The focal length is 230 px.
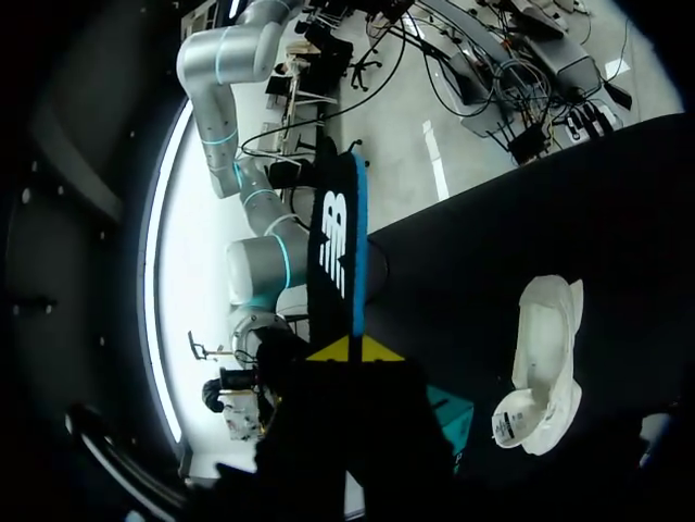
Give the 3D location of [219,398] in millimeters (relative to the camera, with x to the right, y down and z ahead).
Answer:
(-1474, 1585, 1863)

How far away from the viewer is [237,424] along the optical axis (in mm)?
2296

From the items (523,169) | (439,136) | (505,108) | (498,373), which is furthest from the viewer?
(439,136)

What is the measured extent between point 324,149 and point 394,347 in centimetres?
218.3

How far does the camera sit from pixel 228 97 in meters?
0.317

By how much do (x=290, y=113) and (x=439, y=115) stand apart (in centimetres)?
245.7

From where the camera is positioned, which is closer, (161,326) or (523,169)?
(523,169)

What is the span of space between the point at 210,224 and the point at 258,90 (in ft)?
8.681

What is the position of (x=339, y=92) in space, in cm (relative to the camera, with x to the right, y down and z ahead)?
(-20.6, -260.0, 298.3)

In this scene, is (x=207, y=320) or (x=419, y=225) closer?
(x=419, y=225)

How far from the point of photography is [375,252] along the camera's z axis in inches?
27.53

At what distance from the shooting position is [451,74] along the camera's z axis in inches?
29.37

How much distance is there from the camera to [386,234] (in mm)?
651

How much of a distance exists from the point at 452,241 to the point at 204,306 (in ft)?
9.724

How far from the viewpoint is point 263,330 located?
263mm

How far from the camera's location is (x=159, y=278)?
2179 millimetres

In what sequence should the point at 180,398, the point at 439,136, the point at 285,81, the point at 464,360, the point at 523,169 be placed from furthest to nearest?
the point at 285,81
the point at 180,398
the point at 439,136
the point at 464,360
the point at 523,169

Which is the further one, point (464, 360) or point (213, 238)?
point (213, 238)

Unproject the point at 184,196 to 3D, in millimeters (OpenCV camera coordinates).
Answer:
(-2316, -821, 2450)

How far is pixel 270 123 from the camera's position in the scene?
10.538ft

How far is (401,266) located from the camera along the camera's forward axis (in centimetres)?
57.9

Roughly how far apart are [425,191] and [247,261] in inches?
57.66

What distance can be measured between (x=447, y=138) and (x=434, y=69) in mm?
714
